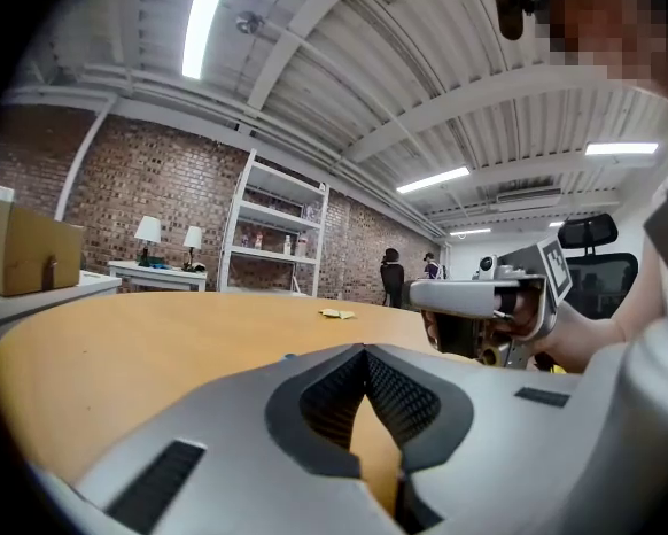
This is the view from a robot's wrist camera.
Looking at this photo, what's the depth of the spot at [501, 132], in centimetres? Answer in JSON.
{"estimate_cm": 128.8}

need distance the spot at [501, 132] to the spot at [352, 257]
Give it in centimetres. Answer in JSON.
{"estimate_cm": 305.4}

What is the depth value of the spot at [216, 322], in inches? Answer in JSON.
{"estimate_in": 13.1}

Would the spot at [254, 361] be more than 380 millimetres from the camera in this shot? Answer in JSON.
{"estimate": false}

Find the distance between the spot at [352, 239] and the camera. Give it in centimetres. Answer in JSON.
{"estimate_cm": 304.2}

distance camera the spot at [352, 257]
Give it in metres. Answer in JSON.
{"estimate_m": 3.043}

